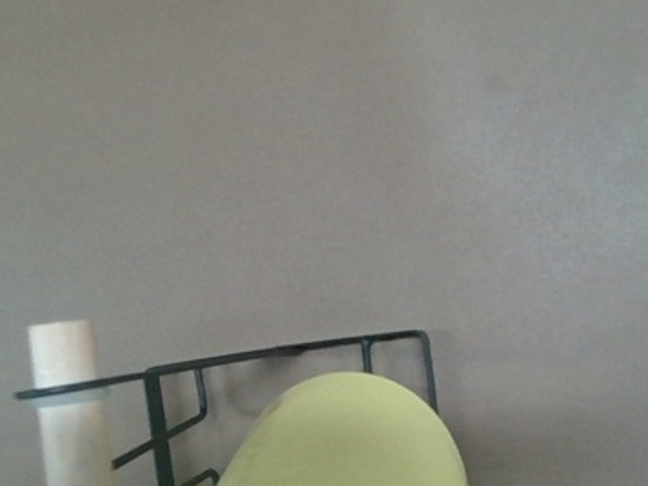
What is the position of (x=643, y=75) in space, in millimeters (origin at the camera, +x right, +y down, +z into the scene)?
(137, -72, 298)

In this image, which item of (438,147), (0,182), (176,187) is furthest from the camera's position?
(0,182)

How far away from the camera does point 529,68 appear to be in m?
0.310

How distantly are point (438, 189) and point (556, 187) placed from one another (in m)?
0.051

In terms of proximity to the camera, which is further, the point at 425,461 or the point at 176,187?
the point at 176,187

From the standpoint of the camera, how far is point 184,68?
0.351m

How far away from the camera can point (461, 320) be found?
30.6cm

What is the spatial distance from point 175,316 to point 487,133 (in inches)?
6.60

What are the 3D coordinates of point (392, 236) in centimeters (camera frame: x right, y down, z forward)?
(3.1, -0.2, 31.7)

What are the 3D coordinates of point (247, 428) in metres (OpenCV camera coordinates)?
(-0.035, 0.086, 0.323)

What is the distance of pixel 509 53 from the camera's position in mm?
313

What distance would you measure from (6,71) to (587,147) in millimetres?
286

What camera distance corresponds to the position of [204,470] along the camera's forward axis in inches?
12.82

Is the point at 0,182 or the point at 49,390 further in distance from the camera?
the point at 0,182

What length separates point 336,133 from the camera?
32.9 centimetres

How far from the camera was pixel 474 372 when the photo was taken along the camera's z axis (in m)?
0.302

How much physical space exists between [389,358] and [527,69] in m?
0.141

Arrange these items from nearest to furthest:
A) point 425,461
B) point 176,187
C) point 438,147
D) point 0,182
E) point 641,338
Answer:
1. point 425,461
2. point 641,338
3. point 438,147
4. point 176,187
5. point 0,182

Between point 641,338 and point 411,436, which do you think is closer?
point 411,436

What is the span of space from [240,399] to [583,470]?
157 millimetres

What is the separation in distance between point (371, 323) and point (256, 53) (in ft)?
0.453

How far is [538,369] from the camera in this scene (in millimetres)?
295

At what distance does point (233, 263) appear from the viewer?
33.4cm
